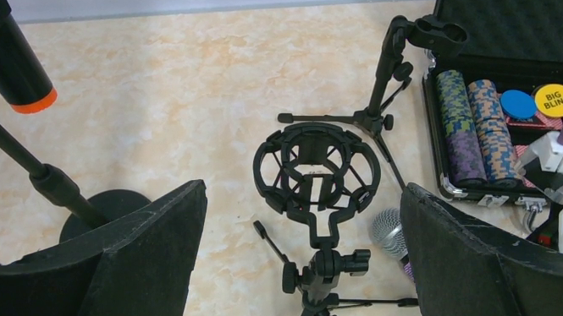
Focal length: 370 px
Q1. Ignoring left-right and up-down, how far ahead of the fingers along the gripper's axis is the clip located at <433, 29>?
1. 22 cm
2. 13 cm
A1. 1

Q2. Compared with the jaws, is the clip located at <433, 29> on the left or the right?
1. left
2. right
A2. 2

